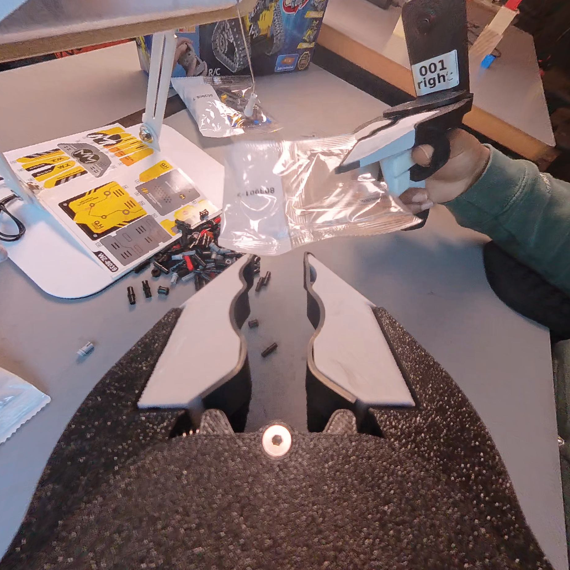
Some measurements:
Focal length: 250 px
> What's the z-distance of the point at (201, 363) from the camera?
7.3 centimetres.
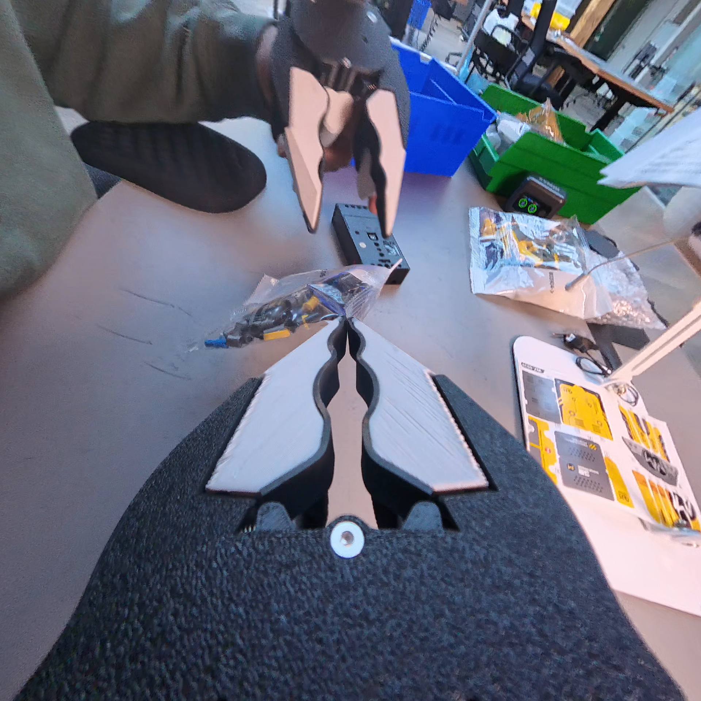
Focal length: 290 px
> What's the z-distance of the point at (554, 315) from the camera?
38.9 centimetres.
